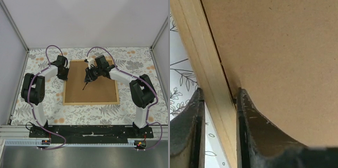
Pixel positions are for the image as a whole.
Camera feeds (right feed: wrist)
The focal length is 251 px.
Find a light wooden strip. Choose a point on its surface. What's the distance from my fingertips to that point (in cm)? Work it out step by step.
Where the fingertips would meet: pixel (222, 97), depth ~ 14.9 cm
Light wooden strip: pixel (185, 6), depth ~ 12.5 cm
Ahead = object depth - fingertip depth = 12.5 - 14.9 = -2.4 cm
Right of the fingertips ~ -1.8 cm
Down from the fingertips ~ -4.9 cm
Straight-line distance = sqrt(ahead**2 + right**2 + down**2) = sqrt((-2.4)**2 + (-1.8)**2 + (-4.9)**2) = 5.7 cm
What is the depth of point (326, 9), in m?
0.13
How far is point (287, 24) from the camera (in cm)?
13.7
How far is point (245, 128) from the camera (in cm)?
8.8
